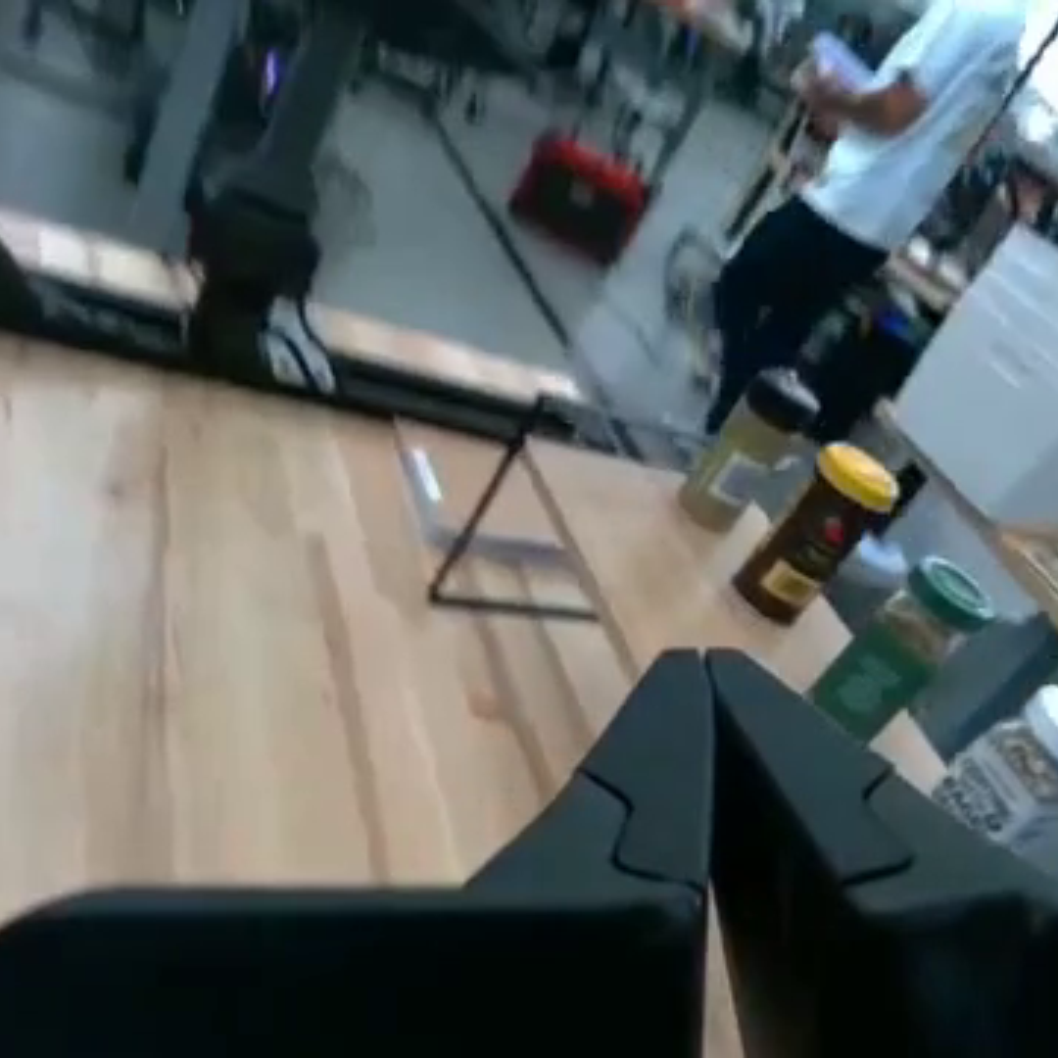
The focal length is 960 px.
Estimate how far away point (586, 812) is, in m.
0.07
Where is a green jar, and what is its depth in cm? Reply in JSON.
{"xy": [936, 612], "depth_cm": 47.6}
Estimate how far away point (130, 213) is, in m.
2.50
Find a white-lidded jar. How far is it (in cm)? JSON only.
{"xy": [1021, 777], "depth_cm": 43.1}
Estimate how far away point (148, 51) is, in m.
2.79
